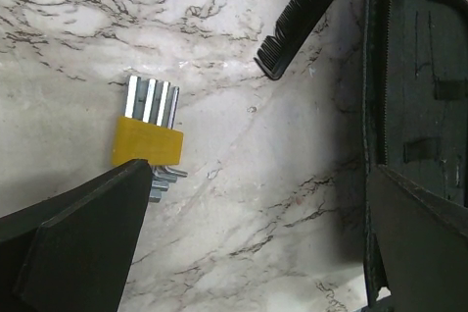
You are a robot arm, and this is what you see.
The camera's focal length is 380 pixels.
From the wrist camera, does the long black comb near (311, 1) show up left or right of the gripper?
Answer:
The long black comb near (311, 1)? right.
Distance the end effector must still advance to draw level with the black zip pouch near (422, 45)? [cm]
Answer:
Looks like 16.3 cm.
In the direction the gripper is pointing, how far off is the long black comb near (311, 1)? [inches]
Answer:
It's 5.5 in.
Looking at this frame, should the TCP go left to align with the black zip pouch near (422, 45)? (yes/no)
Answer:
no
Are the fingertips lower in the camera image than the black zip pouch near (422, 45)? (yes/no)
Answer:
Yes.
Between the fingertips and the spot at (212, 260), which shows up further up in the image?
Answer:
In the image, the fingertips appear further up.
